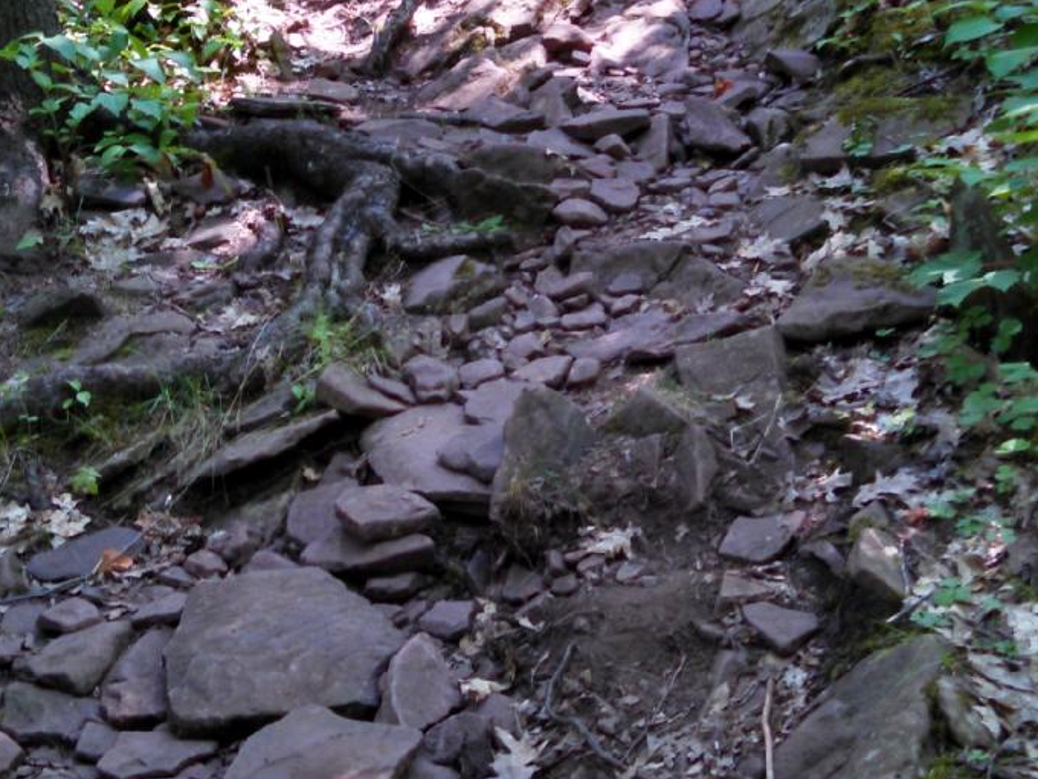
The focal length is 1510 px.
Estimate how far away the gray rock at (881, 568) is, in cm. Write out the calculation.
Opposite edges: (879, 528), (880, 606)
Real span ~ 17.8 cm
Span in the image = sqrt((880 - 879)**2 + (606 - 528)**2) = 78 px
Depth = focal length * real span / span in the image = 1510 * 17.8 / 78 = 344.6 cm
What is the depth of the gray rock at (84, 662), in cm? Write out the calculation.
Opposite edges: (24, 672), (131, 635)
Real span ~ 31.3 cm
Span in the image = sqrt((131 - 24)**2 + (672 - 635)**2) = 113 px
Depth = focal length * real span / span in the image = 1510 * 31.3 / 113 = 418.3 cm
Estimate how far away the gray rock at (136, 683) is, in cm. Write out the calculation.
Opposite edges: (148, 630), (141, 726)
Real span ~ 26.1 cm
Span in the image = sqrt((148 - 141)**2 + (726 - 630)**2) = 96 px
Depth = focal length * real span / span in the image = 1510 * 26.1 / 96 = 410.5 cm
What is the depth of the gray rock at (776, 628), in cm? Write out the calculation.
Opposite edges: (742, 609), (819, 628)
Real span ~ 18.9 cm
Span in the image = sqrt((819 - 742)**2 + (628 - 609)**2) = 79 px
Depth = focal length * real span / span in the image = 1510 * 18.9 / 79 = 361.3 cm
